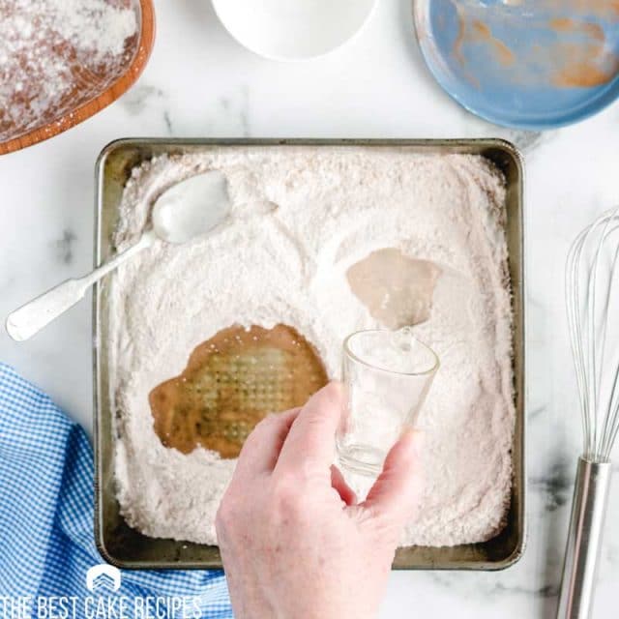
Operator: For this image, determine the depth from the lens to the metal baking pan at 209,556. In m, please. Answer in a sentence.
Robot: The camera is 0.647 m from the metal baking pan at 209,556.
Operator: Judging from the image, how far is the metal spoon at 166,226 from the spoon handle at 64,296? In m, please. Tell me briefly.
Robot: 0.064 m or so.
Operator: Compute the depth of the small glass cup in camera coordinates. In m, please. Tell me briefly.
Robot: Depth: 0.564 m.
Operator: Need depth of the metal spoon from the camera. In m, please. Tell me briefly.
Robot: The camera is 0.638 m from the metal spoon.
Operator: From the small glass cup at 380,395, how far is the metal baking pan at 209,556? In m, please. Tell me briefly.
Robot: roughly 0.150 m
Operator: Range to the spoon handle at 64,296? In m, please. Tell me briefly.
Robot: Looks like 0.625 m.
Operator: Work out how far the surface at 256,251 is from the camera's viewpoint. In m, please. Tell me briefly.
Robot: Its depth is about 0.641 m.
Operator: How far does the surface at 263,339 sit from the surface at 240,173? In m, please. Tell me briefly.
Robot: About 0.089 m.
